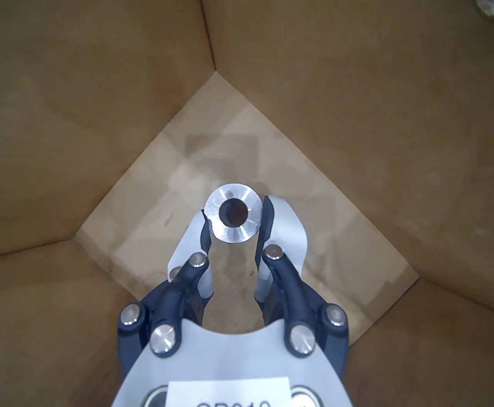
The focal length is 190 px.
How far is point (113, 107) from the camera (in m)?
0.114
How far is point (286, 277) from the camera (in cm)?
7.3
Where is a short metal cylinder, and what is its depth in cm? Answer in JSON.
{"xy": [232, 218], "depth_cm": 11.2}
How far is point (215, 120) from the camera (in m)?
0.172
